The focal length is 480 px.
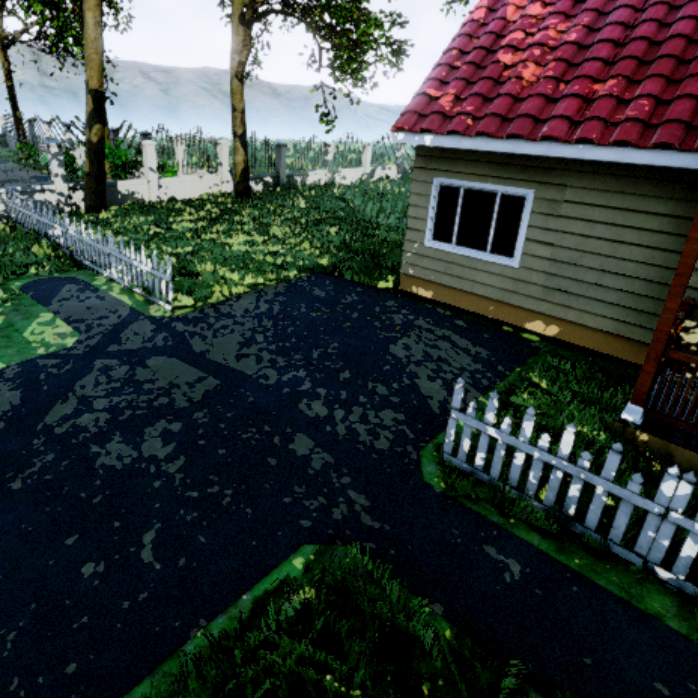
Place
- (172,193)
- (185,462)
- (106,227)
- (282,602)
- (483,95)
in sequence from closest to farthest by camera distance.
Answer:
(282,602), (185,462), (483,95), (106,227), (172,193)

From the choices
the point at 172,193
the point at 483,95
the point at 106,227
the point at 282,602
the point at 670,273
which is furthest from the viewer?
the point at 172,193

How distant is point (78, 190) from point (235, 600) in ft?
52.4

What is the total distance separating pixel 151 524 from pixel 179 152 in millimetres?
20430

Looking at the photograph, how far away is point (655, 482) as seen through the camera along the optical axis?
567 cm

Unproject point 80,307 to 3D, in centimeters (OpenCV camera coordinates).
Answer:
(-518, -80, 885)

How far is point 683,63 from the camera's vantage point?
23.8 ft

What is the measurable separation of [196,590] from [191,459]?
1629mm

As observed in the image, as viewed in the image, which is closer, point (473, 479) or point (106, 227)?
point (473, 479)

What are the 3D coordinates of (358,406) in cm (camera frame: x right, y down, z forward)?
(11, 76, 657)

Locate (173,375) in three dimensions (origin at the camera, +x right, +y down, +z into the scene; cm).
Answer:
(-259, 38, 694)

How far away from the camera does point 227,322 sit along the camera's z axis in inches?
340

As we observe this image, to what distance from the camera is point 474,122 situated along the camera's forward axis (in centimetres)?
843

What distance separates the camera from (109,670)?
347 centimetres

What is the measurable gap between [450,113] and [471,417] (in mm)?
6166

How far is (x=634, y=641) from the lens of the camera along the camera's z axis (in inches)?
160

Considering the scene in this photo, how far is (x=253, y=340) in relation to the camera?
318 inches

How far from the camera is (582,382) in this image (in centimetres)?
724

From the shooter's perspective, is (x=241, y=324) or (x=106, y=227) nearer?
(x=241, y=324)

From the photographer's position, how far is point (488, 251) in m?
9.37

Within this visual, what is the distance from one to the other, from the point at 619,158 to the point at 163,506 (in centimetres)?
758

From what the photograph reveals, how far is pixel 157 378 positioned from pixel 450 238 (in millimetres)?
6266

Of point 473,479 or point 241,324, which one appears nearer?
point 473,479
